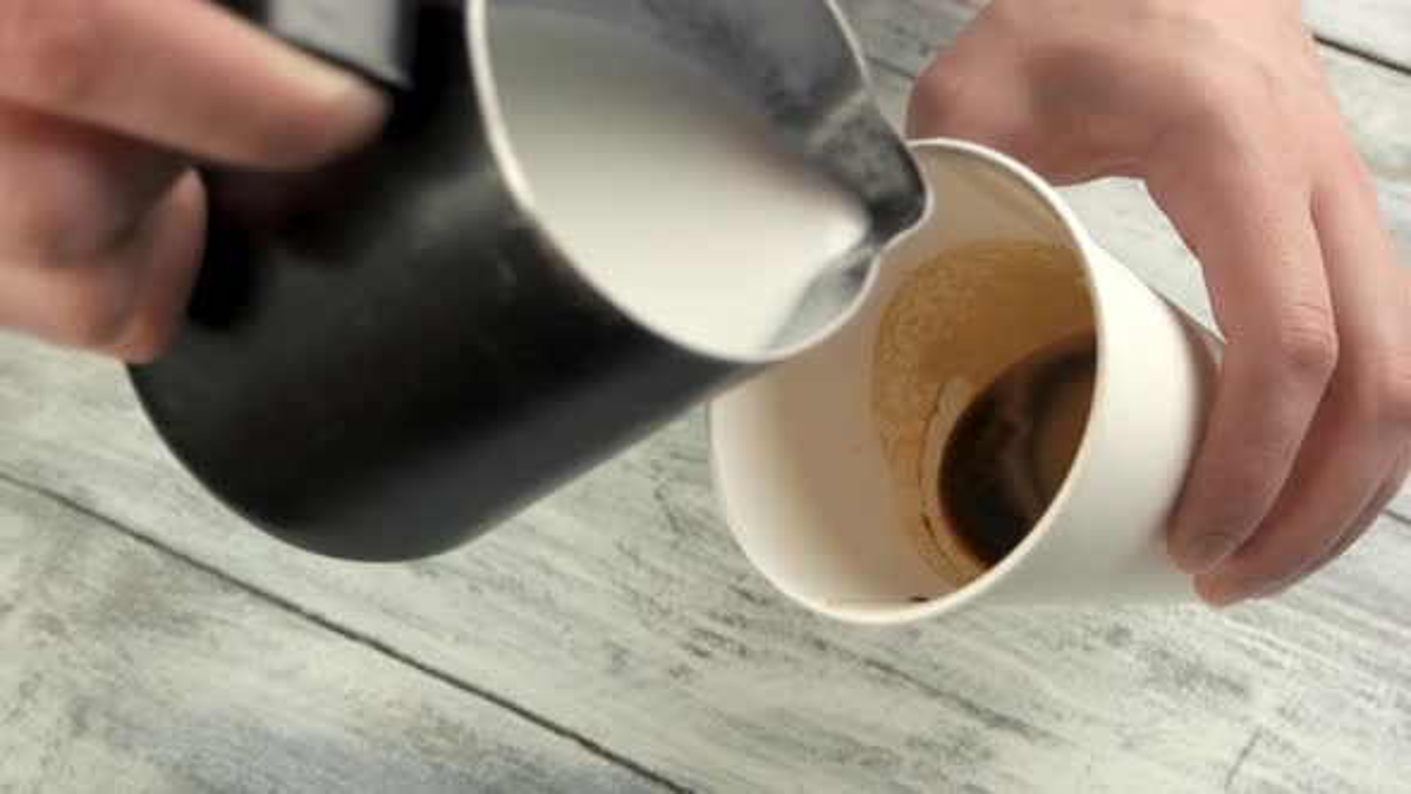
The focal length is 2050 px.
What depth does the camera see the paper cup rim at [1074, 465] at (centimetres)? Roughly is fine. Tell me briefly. That's 36 centimetres.
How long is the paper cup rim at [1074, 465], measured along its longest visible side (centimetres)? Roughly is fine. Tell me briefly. It's 8 centimetres long.
